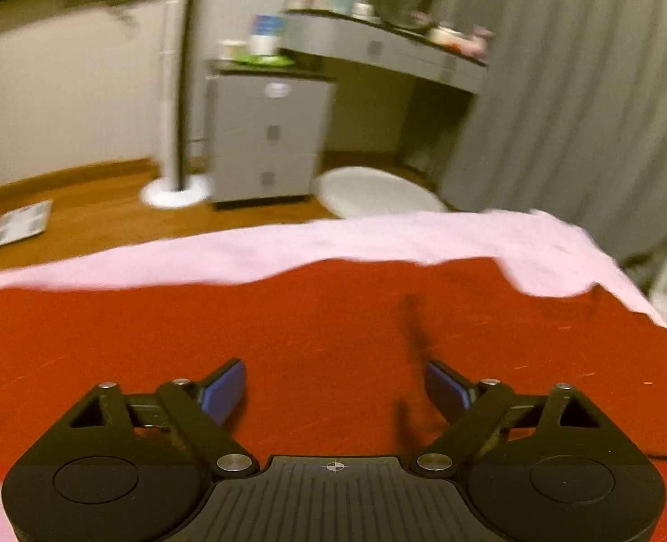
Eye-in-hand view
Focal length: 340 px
> Need the closer of the point at column 188, row 27 and the point at column 156, row 98 to the camera. Reply in plain English.
Out of the point at column 188, row 27 and the point at column 156, row 98, closest to the camera is the point at column 188, row 27.
> the depth at the point at column 181, row 267? Reply in plain English.
The estimated depth of the point at column 181, row 267 from the camera is 24.8 centimetres.
> Which is the more distant of the point at column 154, row 302 and the point at column 165, row 172? Reply in plain English.
Seen from the camera, of the point at column 154, row 302 and the point at column 165, row 172 the further one is the point at column 165, row 172.
> Between the point at column 154, row 302 and the point at column 181, row 267, how far is it? Reply in plain English.
The direct distance between the point at column 181, row 267 and the point at column 154, row 302 works out to 5.6 centimetres.
> Distance of the point at column 538, row 203 from the lens? Reply in plain English.
The point at column 538, row 203 appears at a camera distance of 116.9 centimetres.
> Judging from the image, how far is the point at column 156, row 98 from the point at column 165, row 172? Reply in plain English.
The distance separating the point at column 156, row 98 and the point at column 165, row 172 is roughly 35.7 centimetres.
> The point at column 188, row 27 is how far from the point at column 436, row 122? Reply in plain English.
In the real scene, the point at column 436, row 122 and the point at column 188, row 27 are separated by 127.9 centimetres, point to point.
> Could you estimate how far the point at column 436, row 122 is from the camera? Reply in plain English.
The point at column 436, row 122 is at a depth of 159.8 centimetres.
